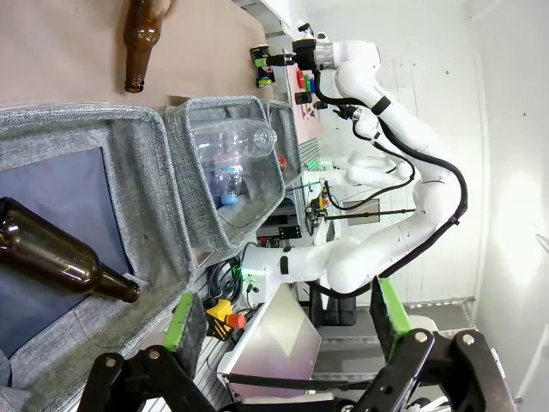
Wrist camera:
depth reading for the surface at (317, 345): 4 feet.
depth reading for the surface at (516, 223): 8 feet.
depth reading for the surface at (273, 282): 3 feet.
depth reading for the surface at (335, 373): 10 feet.
